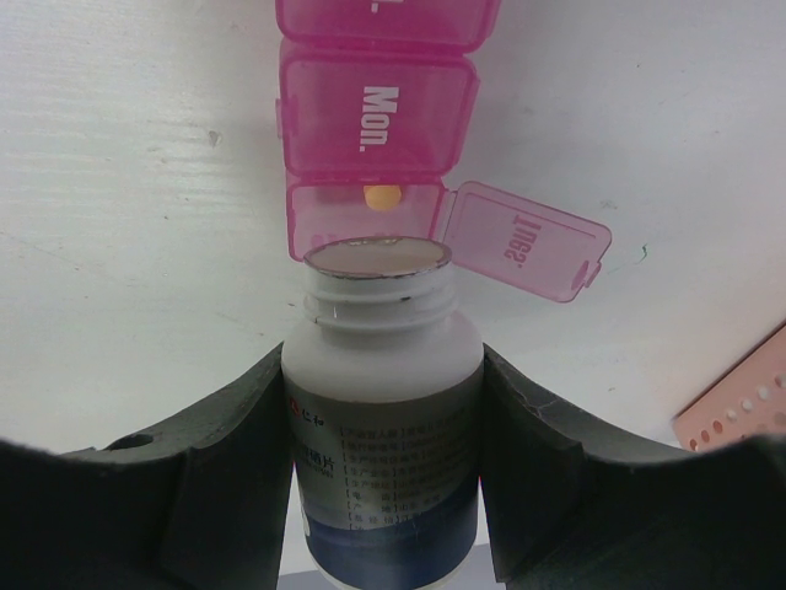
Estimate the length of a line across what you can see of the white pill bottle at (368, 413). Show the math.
Real size ≈ 4.4 cm
Endpoints: (289, 413), (479, 413)
Apparent size = 479 − 289 = 190 px
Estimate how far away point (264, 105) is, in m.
0.113
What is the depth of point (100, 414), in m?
0.209
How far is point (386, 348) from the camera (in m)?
0.099
